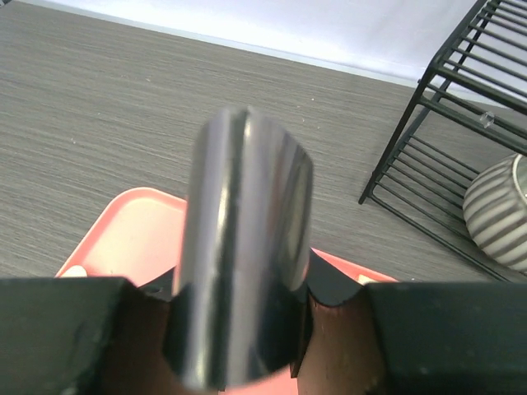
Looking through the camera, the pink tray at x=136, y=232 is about 31 centimetres away.
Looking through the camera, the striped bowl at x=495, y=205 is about 25 centimetres away.
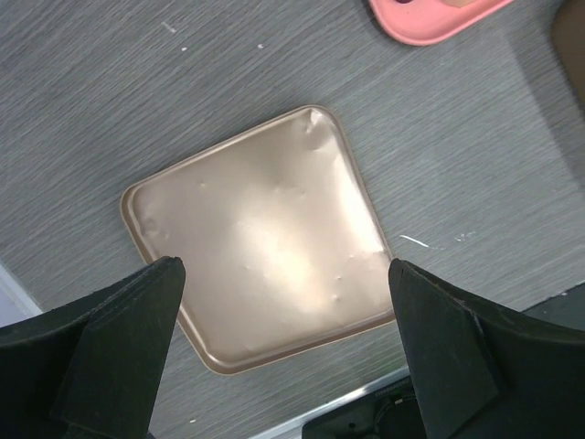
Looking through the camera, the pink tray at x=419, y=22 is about 24 centimetres away.
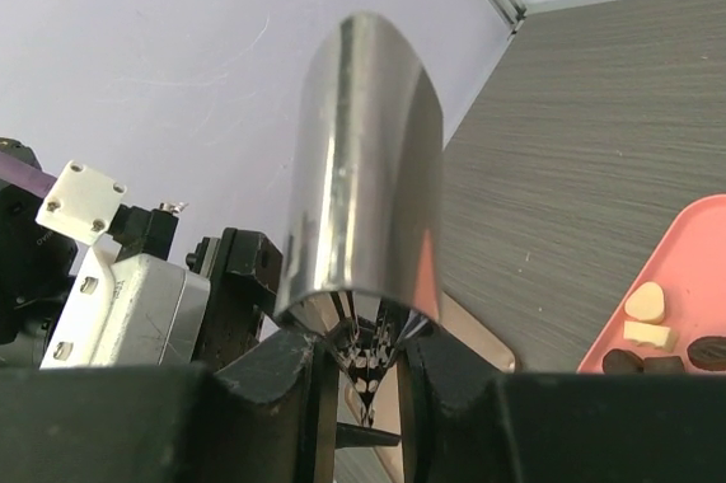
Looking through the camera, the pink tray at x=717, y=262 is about 40 centimetres away.
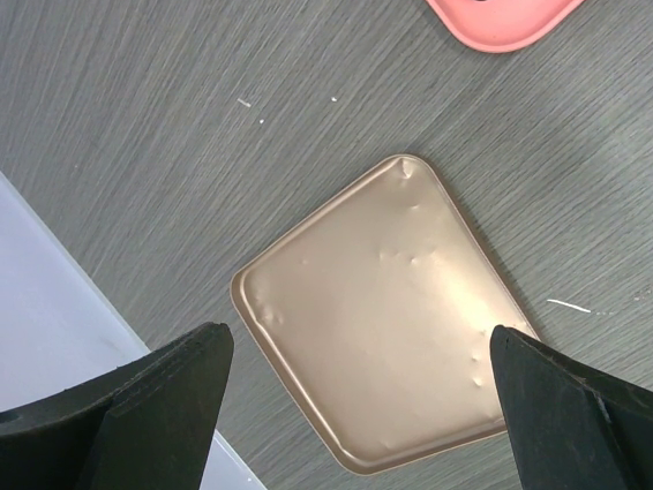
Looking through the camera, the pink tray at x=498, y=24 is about 23 centimetres away.
